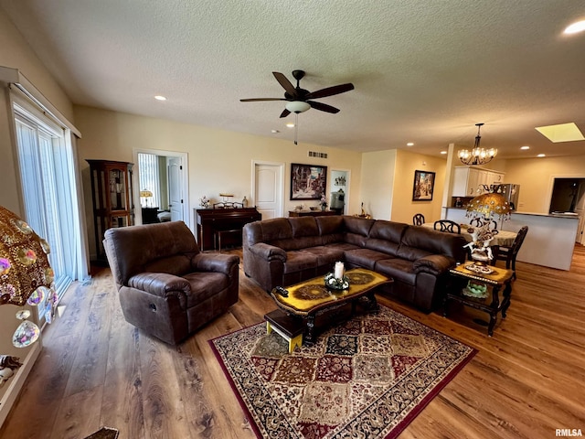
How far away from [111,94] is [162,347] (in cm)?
342

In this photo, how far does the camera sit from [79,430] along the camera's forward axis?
1.43 meters

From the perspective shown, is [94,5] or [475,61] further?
[475,61]

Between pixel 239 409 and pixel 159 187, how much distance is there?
667 cm

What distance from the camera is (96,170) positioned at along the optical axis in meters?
3.89

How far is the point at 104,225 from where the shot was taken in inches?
158

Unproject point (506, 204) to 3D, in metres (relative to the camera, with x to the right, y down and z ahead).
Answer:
(2.56, -0.18, 2.90)

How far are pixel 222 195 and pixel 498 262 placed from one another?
5.92 m

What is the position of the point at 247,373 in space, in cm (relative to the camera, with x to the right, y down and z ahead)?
(-35, 120, 189)

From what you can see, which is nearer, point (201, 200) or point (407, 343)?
point (407, 343)

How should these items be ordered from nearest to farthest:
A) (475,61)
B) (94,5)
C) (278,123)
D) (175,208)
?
(94,5) → (475,61) → (278,123) → (175,208)

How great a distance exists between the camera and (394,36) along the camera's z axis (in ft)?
6.33

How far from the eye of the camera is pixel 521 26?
1.75 meters

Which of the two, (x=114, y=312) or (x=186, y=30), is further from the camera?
(x=114, y=312)

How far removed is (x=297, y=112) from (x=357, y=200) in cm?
582

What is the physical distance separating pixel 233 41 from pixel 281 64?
525 millimetres

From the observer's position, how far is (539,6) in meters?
1.56

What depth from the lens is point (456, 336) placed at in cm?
245

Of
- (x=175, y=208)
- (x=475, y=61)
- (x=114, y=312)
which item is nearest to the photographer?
(x=475, y=61)

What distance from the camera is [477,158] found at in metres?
4.64

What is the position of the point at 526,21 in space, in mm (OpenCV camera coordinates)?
(1630, -1381, 1695)

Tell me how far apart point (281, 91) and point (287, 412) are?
3318 mm

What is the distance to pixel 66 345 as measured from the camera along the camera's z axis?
2145 mm
